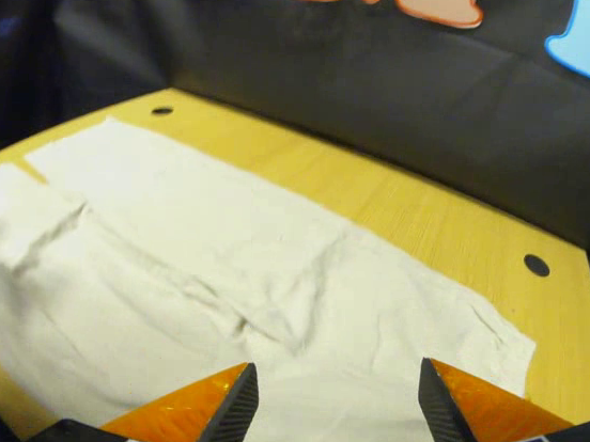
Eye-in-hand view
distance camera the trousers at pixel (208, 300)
34.1 centimeters
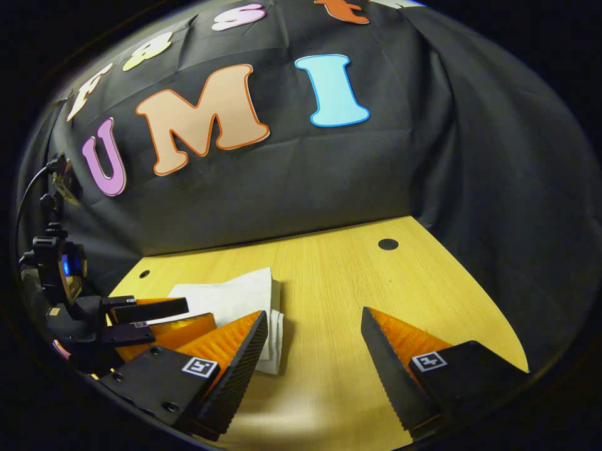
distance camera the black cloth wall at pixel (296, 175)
51.2 centimeters
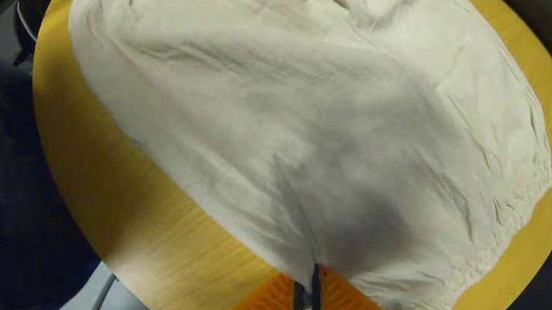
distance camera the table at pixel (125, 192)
13.9 centimeters
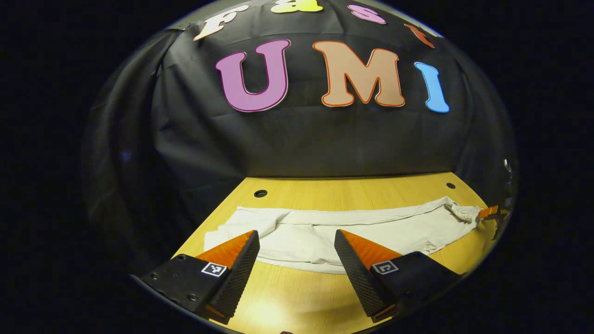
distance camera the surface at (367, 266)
6.7 centimeters
